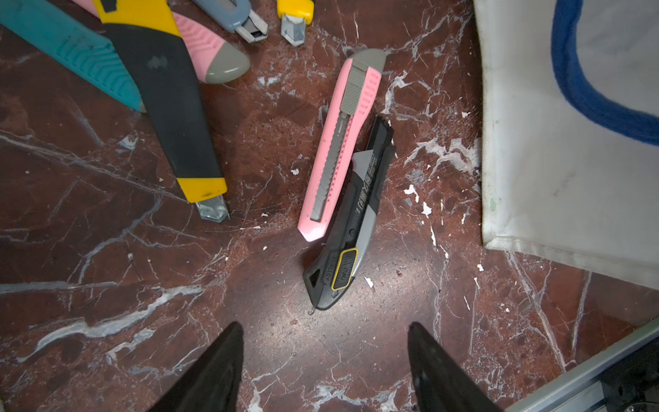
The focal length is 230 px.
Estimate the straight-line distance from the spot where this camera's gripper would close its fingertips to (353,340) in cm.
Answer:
13.3

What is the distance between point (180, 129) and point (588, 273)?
424 millimetres

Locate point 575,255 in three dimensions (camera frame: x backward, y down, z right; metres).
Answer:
(-0.170, 0.035, 0.183)

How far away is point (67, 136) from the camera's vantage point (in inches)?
6.44

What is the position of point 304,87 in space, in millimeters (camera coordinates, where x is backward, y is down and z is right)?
(-194, -92, -20)

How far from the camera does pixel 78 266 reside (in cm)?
16.7

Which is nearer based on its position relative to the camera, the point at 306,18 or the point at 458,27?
the point at 306,18

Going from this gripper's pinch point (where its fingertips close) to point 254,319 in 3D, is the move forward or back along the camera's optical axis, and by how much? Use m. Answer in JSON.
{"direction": "forward", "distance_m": 0.097}

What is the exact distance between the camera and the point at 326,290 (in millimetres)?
181

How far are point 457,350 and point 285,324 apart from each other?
6.83 inches

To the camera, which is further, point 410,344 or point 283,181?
point 283,181

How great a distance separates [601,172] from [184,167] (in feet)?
0.903

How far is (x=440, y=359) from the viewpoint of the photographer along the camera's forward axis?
7.2cm

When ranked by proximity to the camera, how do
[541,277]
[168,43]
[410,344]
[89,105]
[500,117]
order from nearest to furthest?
[410,344] < [168,43] < [89,105] < [500,117] < [541,277]

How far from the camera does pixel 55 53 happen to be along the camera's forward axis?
5.92 inches

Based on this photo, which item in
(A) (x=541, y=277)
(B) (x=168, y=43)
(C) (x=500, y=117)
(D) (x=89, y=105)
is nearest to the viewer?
(B) (x=168, y=43)

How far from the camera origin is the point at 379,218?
211 mm

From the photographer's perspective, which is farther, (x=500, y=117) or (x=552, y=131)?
(x=500, y=117)

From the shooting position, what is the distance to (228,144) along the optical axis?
0.604ft

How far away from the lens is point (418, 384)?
0.084 meters

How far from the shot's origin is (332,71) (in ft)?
0.651

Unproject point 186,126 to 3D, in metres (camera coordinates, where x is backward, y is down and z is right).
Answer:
(-0.157, -0.050, -0.097)

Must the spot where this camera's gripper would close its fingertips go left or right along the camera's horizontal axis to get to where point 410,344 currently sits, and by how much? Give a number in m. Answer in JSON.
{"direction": "right", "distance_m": 0.033}

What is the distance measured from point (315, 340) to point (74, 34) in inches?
10.71

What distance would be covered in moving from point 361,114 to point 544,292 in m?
0.267

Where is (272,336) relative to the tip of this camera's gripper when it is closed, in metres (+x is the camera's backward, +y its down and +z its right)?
(-0.100, 0.054, -0.047)

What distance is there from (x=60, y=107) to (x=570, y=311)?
1.642 feet
